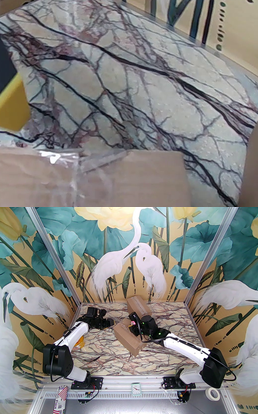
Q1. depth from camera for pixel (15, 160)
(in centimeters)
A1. Its depth is about 19.1 cm.

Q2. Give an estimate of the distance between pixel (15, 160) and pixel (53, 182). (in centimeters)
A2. Around 3.0 cm, point to point.

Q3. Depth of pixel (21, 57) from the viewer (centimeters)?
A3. Roughly 51.9 cm.

